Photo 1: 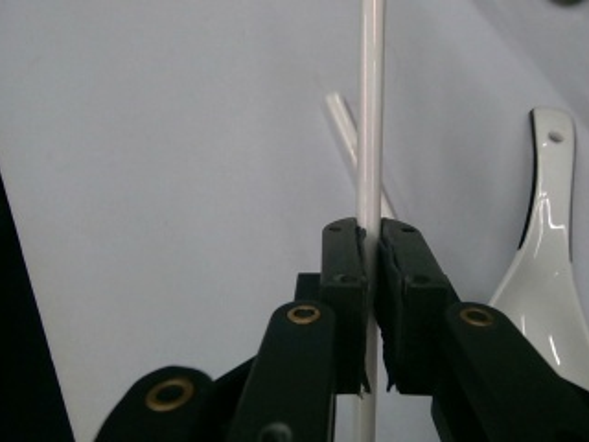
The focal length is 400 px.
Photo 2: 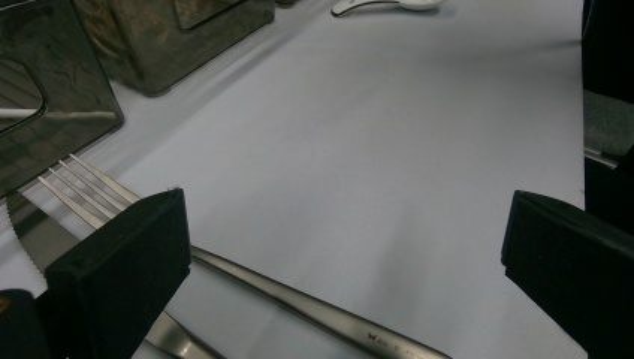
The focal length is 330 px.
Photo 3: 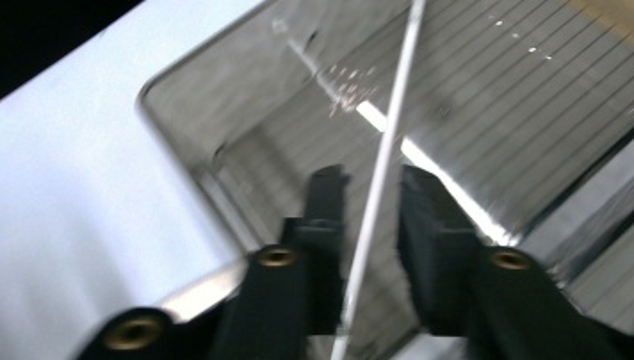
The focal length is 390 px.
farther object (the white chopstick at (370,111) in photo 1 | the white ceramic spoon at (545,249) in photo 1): the white ceramic spoon
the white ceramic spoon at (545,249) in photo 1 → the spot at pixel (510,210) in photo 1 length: 2.0 cm
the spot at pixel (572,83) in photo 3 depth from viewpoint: 22.0 cm
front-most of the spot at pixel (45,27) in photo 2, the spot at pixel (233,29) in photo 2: the spot at pixel (45,27) in photo 2
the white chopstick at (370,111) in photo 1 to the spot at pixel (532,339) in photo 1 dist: 9.7 cm
